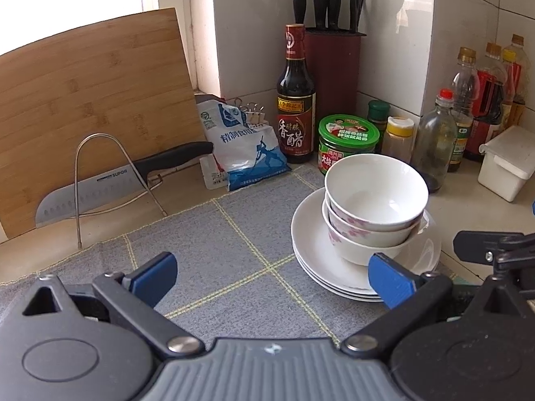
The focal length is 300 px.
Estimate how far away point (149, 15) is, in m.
0.382
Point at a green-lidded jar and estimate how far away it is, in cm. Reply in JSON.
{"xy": [349, 143], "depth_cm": 45.5}
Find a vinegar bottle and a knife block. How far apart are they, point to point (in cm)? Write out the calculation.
Vinegar bottle: pixel (295, 98), depth ≈ 47.9 cm
Knife block: pixel (333, 65), depth ≈ 49.8 cm
Offset in the image plane ≈ 9.7 cm
Depth offset = 49.8 − 47.9 = 1.9 cm
Straight-line distance = √(offset in the image plane² + depth offset²) = √(9.7² + 1.9²) = 9.9 cm
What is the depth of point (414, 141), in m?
0.459
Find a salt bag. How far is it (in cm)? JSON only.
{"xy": [244, 151], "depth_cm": 48.3}
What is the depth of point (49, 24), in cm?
41.4
